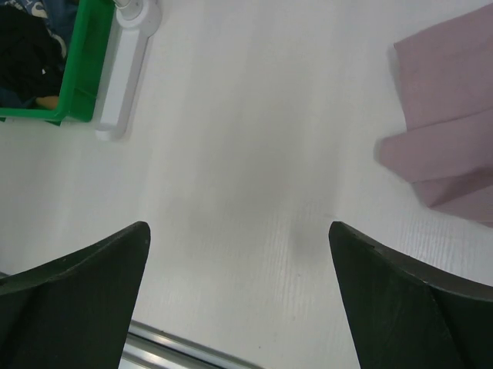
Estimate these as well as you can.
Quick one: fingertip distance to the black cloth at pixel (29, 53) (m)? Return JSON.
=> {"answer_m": 0.440}
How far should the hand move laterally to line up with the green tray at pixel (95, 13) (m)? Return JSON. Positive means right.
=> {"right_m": -0.207}
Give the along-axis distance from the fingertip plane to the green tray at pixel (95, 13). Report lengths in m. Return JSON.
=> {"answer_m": 0.375}
